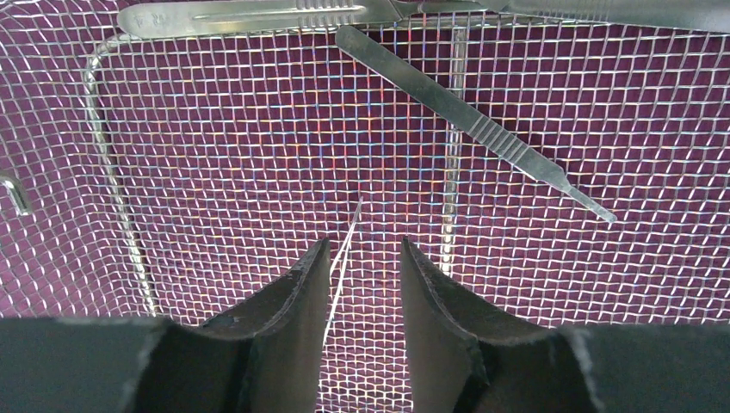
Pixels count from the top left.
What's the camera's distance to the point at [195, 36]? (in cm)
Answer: 14.1
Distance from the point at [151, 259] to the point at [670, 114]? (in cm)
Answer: 23.3
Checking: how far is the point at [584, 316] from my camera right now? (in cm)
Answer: 16.5
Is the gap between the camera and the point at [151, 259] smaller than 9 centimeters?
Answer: Nope
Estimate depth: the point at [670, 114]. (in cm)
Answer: 12.9
